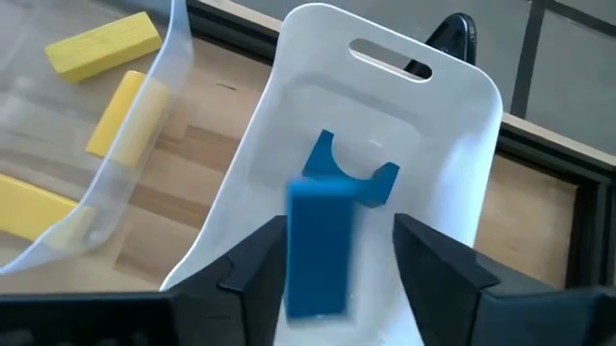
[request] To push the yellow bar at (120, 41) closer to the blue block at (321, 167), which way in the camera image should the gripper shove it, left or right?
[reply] Right
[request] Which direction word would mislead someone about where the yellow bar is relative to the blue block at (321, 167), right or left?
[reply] Right
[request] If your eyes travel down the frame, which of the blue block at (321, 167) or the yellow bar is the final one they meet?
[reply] The blue block
